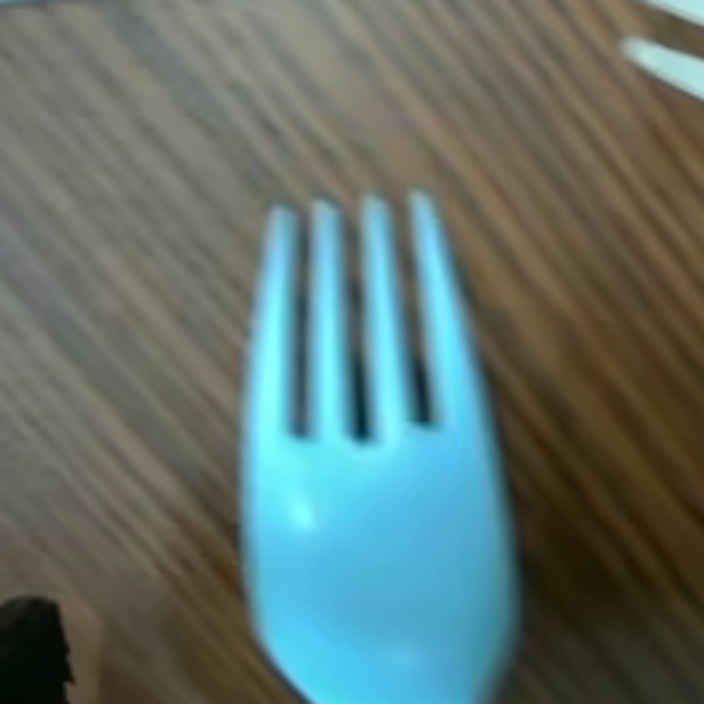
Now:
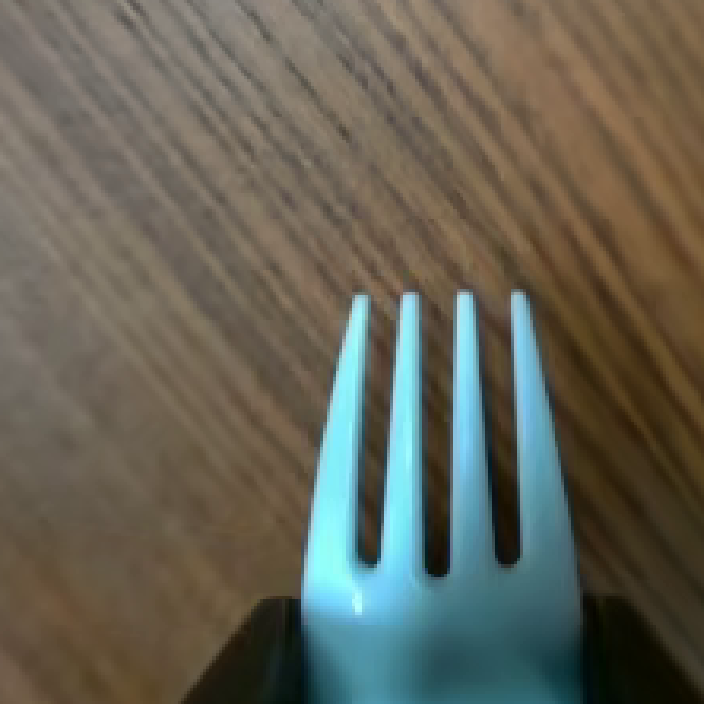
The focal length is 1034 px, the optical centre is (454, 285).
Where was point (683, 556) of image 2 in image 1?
[546, 578]
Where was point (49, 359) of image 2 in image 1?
out of view
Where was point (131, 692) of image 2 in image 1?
out of view
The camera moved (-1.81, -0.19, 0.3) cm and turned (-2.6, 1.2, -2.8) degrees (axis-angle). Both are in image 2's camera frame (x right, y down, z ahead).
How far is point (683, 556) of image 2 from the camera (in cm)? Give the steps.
Match in image 1: (546, 578)
Lens distortion: small
With the camera's turn undone = (546, 578) rotated by (2.6, -1.2, 2.8) degrees = (510, 531)
Disparity in x = 510 − 683 = -173 px
Pixels from centre = 510 − 454 = 56 px
Depth = (focal length × move right − pixels from centre × move ahead) / disparity = (1034 × (-1.81) − 56 × 0.3) / (-173) = (-1871.54 − 16.8) / (-173) = -1888.34 / (-173) = 10.9 cm
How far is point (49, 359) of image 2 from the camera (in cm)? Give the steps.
Match in image 1: out of view, so can't triangulate
Estimated depth ≈ 10.8 cm
